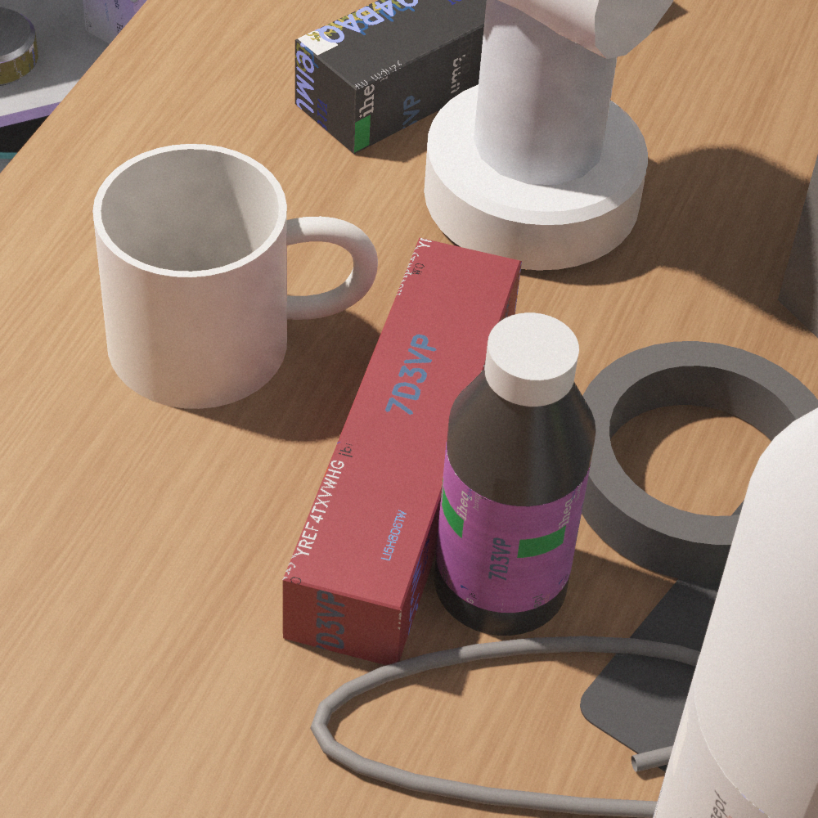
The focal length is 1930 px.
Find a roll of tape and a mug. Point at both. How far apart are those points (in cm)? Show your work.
Roll of tape: at (667, 384), depth ≈ 78.2 cm
Mug: at (215, 310), depth ≈ 74.1 cm
Gap across the image ≈ 18.1 cm
Depth gap = 78.2 - 74.1 = 4.1 cm
Distance = √(gap across the image² + depth gap²) = √(18.1² + 4.1²) = 18.6 cm
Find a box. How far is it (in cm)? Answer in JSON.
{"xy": [395, 459], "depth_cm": 72.0}
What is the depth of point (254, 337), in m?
0.77
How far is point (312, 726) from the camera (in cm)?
68.1
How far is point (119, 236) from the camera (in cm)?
78.1
